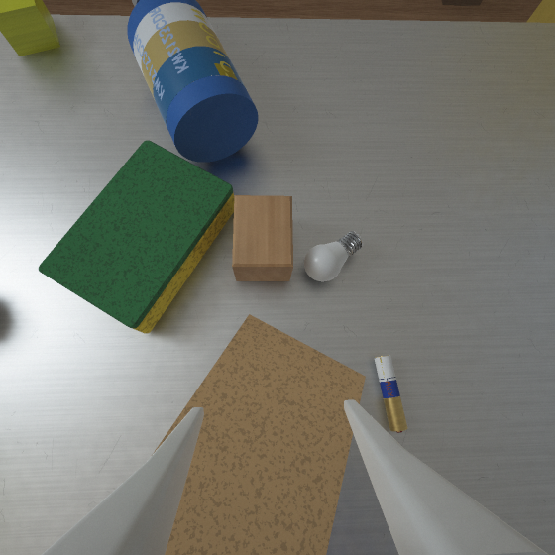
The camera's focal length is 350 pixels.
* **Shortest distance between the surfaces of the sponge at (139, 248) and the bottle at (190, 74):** 4 mm
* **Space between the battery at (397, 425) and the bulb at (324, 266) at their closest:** 57 mm
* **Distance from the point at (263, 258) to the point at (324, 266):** 40 mm
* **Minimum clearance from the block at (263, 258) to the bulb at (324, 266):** 9 mm
